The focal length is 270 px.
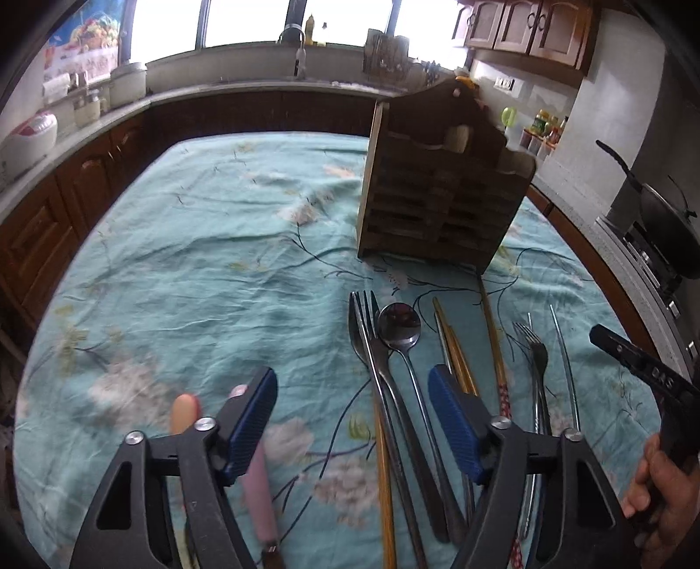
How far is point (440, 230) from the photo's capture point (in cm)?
26.4

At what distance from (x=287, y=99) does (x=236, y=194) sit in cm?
87.8

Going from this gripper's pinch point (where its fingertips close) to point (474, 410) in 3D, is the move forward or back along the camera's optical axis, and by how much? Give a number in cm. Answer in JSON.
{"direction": "back", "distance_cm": 4.7}

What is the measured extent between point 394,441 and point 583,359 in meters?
0.279

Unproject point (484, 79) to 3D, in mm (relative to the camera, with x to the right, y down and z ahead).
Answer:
(828, -1364, 1190)

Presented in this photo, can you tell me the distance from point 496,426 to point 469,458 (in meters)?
0.013

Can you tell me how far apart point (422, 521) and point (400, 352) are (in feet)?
0.450

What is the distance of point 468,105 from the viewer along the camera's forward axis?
0.210 metres

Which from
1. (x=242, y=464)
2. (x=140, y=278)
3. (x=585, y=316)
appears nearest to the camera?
(x=242, y=464)

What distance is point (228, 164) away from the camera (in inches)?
15.34

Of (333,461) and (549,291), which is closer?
(333,461)

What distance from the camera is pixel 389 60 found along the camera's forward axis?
112.5cm

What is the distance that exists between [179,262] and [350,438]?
0.231 metres

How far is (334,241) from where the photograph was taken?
11.65 inches

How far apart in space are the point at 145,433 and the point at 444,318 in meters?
0.274

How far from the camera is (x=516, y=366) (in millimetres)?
234

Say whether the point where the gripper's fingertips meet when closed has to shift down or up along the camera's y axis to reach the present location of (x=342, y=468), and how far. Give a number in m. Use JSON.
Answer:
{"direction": "down", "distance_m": 0.080}

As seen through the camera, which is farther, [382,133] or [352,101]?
[352,101]

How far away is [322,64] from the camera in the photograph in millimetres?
1146

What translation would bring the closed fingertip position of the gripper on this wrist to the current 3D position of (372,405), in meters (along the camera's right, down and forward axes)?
(0.014, 0.046, 0.059)

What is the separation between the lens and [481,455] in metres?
0.066

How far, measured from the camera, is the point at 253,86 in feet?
2.753

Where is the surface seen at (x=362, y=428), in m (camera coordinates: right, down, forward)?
(0.006, 0.094, 0.177)

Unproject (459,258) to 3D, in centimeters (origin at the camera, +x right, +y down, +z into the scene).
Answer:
(11.8, -4.0, 29.0)

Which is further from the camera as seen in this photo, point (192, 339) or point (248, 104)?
point (248, 104)

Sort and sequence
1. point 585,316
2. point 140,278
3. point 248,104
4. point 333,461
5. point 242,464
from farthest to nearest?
point 248,104 > point 585,316 > point 140,278 > point 333,461 > point 242,464

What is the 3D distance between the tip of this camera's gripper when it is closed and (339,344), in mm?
88
